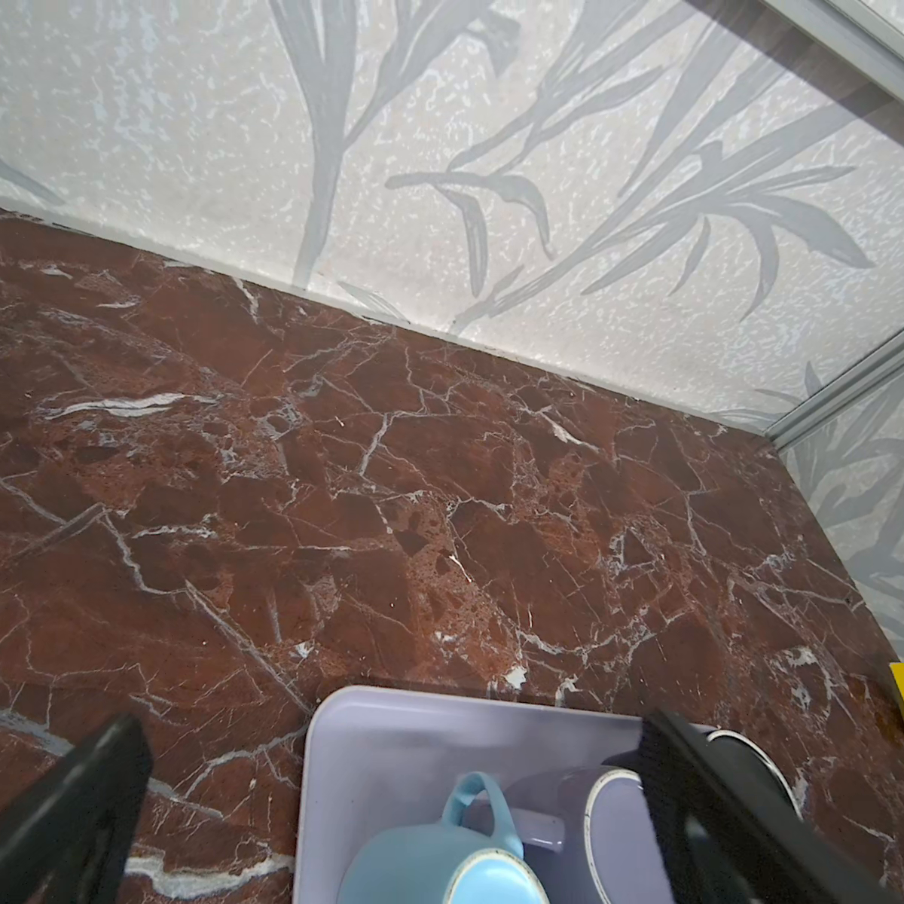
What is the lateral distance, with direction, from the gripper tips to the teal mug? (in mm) The horizontal offset in the image from the tool tip to the teal mug is 16 millimetres right.
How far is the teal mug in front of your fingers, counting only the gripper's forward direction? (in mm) The remaining forward travel before the fingers are even with the teal mug is 67 millimetres.
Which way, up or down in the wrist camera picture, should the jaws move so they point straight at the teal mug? To point straight at the teal mug, the robot's hand shifts in its camera picture down.
